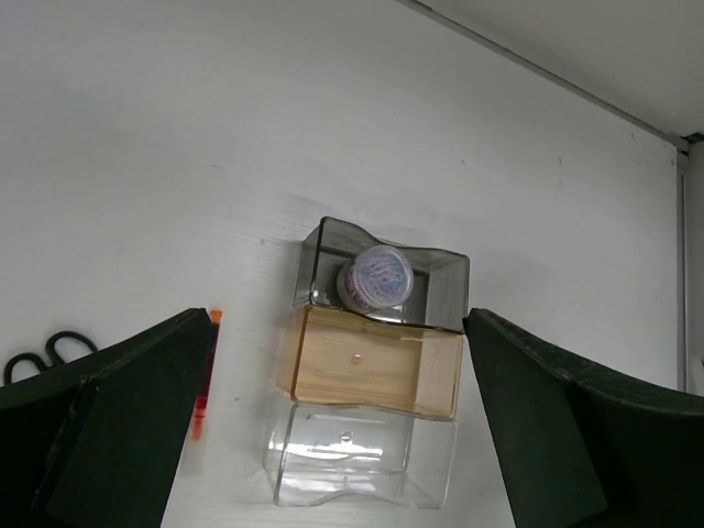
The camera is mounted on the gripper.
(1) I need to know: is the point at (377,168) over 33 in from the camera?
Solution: No.
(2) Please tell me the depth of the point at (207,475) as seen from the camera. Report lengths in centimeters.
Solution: 36.8 cm.
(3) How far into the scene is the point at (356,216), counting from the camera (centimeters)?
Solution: 45.9 cm.
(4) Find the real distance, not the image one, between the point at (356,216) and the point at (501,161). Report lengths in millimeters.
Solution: 223 mm.
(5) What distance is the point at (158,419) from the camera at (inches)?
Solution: 4.4 in.
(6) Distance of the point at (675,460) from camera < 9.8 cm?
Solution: Yes.
